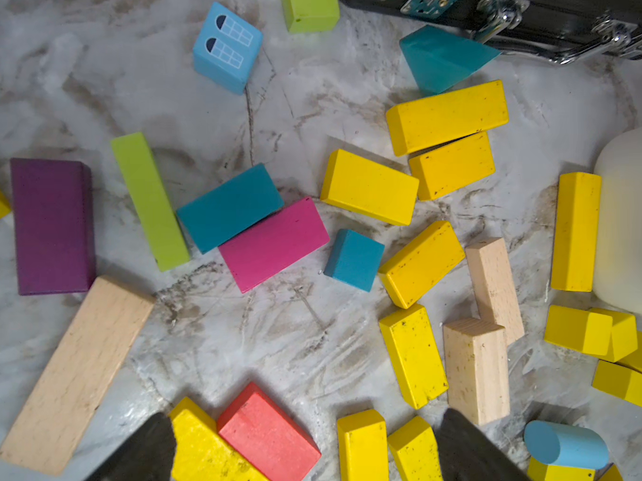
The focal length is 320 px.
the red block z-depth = 184 millimeters
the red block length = 62 millimeters
